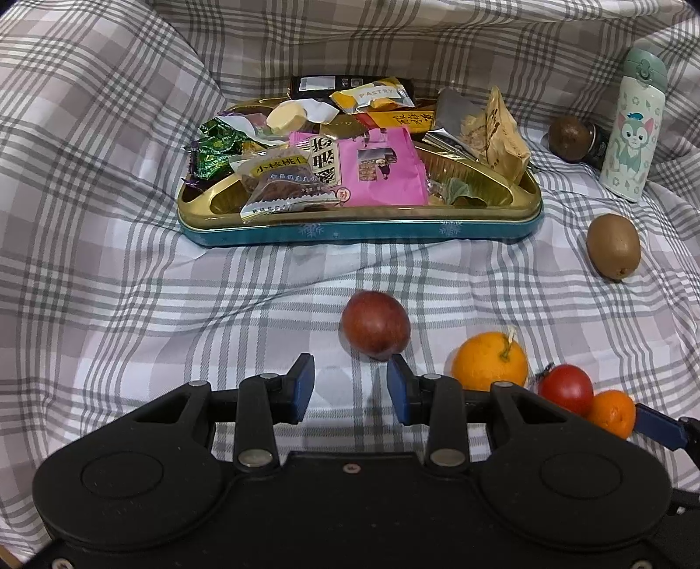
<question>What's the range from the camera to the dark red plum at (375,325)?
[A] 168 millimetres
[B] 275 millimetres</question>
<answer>A</answer>
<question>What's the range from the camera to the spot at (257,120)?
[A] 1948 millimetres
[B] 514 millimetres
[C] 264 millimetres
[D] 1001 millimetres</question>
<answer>C</answer>
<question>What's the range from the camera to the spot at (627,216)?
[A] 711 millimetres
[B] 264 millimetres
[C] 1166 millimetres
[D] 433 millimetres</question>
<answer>B</answer>
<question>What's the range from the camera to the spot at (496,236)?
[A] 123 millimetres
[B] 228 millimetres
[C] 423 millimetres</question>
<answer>B</answer>
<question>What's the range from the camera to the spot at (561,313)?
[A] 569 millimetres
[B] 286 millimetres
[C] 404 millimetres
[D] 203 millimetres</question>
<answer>D</answer>
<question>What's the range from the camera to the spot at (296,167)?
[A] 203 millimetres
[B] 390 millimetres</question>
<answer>A</answer>
